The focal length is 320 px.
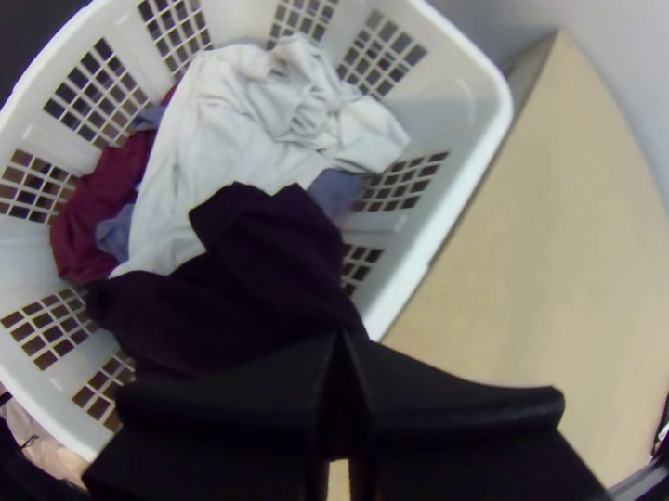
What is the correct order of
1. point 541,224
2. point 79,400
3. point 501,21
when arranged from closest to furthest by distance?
point 79,400, point 541,224, point 501,21

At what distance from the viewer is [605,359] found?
12.44 inches

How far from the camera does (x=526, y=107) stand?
27.5cm

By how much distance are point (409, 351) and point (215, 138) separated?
28.3 centimetres

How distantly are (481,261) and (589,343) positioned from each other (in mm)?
232

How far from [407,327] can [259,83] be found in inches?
11.58

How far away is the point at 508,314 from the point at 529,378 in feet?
0.285

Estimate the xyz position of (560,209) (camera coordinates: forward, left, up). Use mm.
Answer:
(283, -245, 46)

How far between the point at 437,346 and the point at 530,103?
0.901ft

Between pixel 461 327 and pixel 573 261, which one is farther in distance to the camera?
pixel 573 261

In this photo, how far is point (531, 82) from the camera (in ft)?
0.945

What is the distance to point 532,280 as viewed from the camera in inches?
10.75

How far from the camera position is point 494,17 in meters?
0.379

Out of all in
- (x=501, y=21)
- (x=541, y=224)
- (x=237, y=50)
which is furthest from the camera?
(x=501, y=21)

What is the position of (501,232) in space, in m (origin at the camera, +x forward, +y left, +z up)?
(0.263, -0.151, 0.017)

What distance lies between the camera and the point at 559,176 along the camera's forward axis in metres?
0.284

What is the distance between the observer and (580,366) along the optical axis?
0.299 m

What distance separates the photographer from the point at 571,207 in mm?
288

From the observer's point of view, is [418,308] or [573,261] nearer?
[418,308]

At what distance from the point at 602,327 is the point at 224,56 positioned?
59.3 centimetres

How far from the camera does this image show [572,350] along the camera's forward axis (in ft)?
0.962

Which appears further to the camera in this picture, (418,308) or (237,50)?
(237,50)

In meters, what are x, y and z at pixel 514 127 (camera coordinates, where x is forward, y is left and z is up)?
(0.270, -0.180, 0.125)
